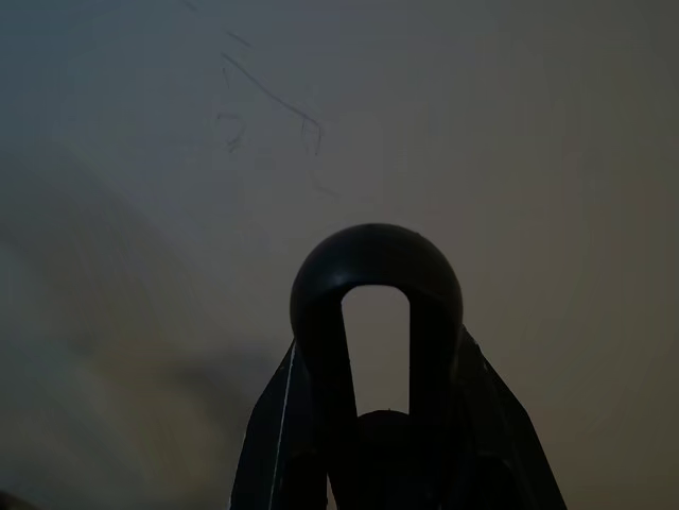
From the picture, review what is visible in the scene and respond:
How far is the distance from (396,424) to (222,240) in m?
0.218

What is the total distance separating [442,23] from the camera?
0.593 ft

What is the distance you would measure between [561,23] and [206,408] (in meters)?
0.382

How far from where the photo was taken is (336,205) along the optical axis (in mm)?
242

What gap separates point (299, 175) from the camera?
0.238 meters

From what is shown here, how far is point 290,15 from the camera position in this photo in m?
0.195

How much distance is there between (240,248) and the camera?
0.277 metres

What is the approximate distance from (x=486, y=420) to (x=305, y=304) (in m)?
0.035

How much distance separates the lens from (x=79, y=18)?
0.222 meters

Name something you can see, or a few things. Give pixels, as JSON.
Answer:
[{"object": "dustpan handle", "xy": [377, 256]}]

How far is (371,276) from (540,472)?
40mm

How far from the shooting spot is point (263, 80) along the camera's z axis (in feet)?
0.705

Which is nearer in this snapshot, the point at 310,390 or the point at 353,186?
the point at 310,390

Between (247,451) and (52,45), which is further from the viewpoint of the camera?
(52,45)

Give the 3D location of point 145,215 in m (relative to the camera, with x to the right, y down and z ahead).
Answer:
(-0.128, -0.022, 0.284)

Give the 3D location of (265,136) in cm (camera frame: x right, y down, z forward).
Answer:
(-3.9, -6.0, 23.1)

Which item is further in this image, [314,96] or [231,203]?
[231,203]

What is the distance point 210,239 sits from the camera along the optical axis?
11.03 inches
